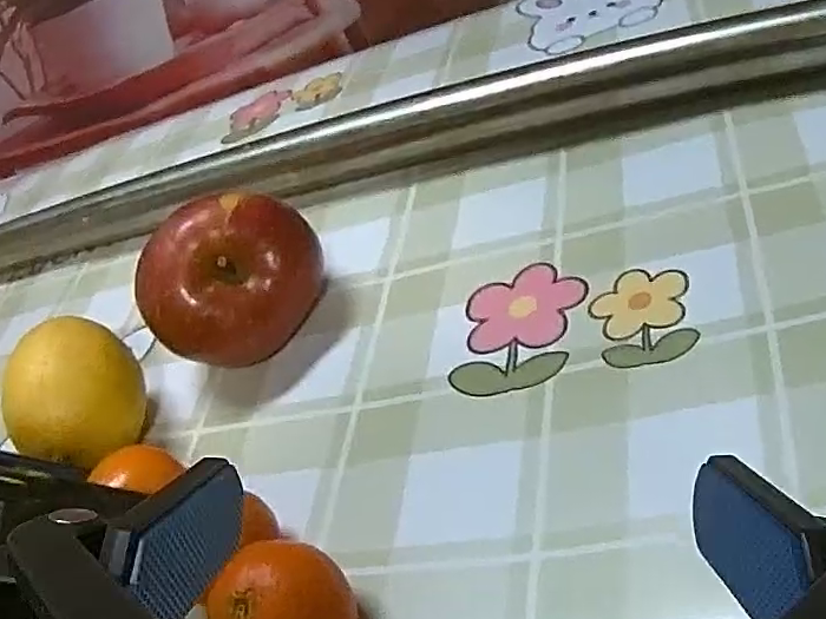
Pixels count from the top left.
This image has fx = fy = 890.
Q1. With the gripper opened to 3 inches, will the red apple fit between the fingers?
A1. Yep

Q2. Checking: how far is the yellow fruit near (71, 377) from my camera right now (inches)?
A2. 10.9 inches

